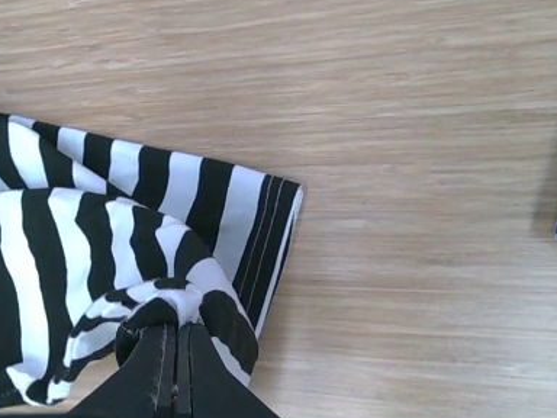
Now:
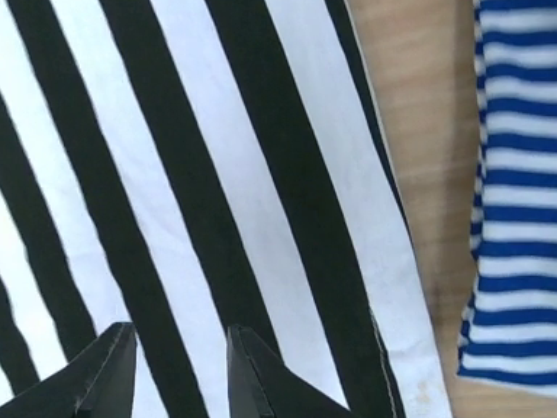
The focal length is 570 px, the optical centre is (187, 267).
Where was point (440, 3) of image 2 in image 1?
out of view
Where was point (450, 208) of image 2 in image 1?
out of view
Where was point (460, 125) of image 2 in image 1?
out of view
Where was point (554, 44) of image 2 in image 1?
out of view
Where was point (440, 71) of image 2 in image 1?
out of view
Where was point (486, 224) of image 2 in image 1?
out of view
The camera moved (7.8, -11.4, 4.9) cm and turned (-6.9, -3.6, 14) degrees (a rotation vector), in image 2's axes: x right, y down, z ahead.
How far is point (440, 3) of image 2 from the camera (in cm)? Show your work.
Same point in image 1: out of view, so can't triangulate
Estimated depth ≈ 17.5 cm
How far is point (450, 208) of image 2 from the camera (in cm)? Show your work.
Same point in image 1: out of view, so can't triangulate
Estimated depth ≈ 18.6 cm
